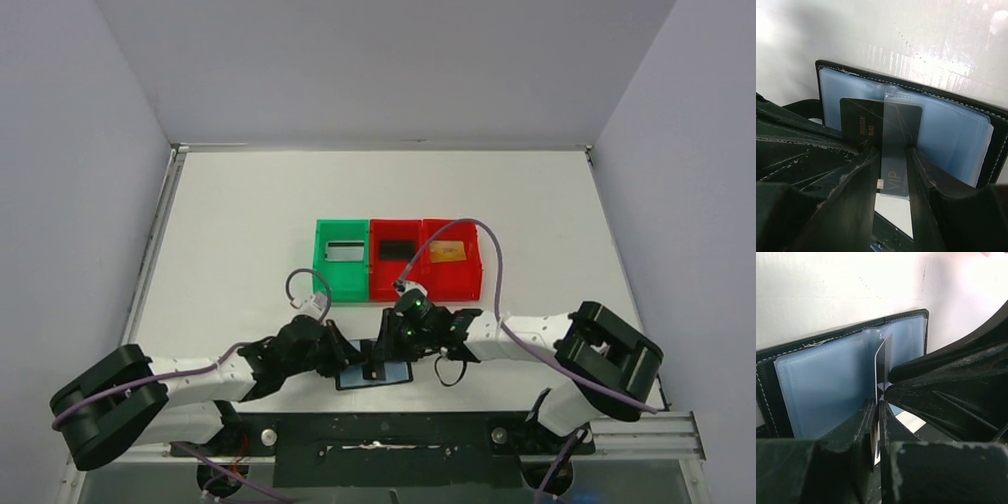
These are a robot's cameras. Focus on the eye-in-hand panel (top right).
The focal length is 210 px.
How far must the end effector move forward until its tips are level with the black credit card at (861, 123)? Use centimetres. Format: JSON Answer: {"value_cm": 1.2}
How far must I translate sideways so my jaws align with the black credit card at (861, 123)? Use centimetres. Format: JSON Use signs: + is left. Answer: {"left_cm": 2.2}
